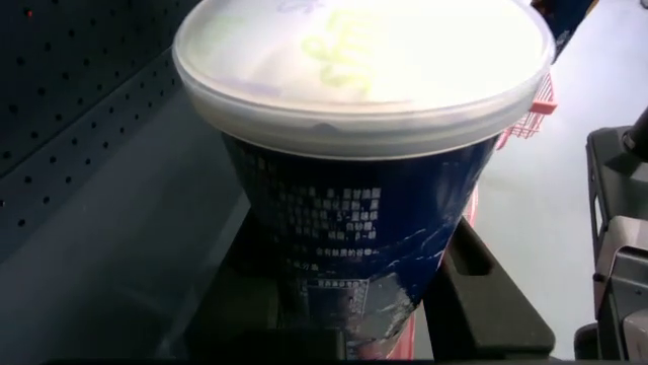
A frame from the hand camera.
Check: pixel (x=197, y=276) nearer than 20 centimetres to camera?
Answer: No.
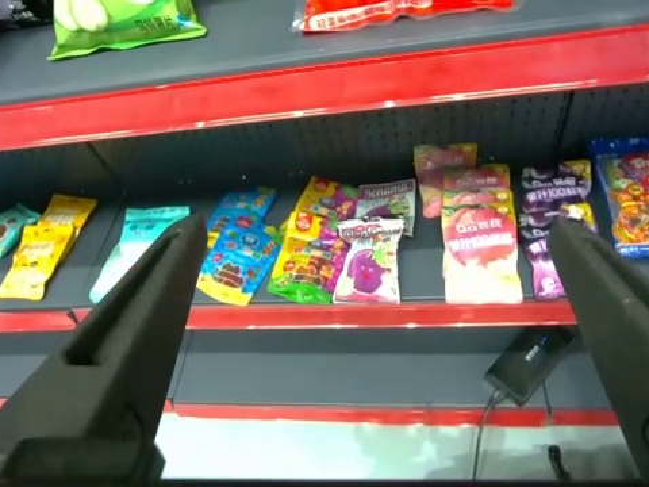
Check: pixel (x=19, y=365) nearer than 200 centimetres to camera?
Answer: Yes.
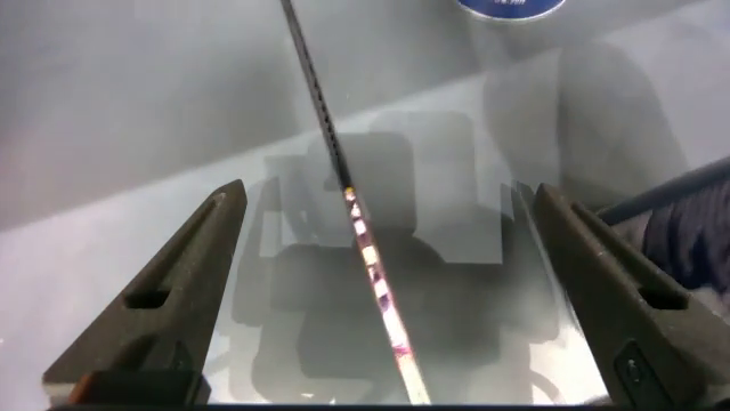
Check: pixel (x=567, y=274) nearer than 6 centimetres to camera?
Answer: No.
